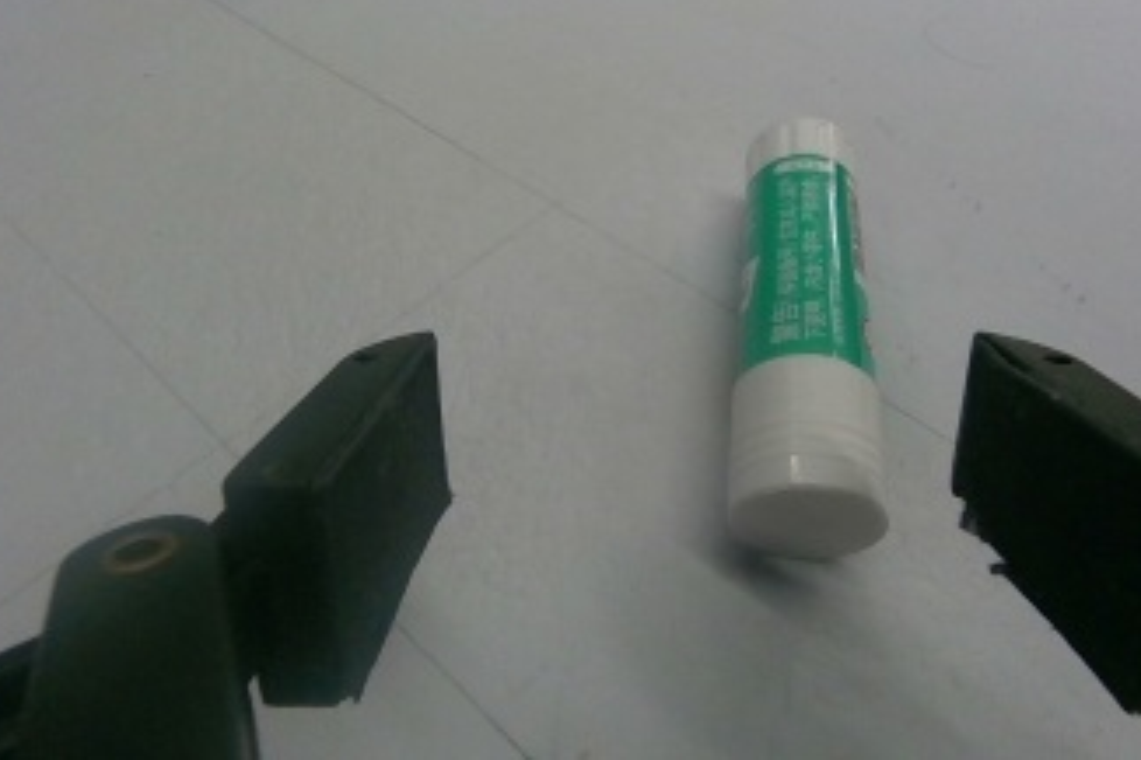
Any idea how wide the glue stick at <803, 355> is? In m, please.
roughly 0.022 m

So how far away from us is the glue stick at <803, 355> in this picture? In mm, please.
roughly 131 mm

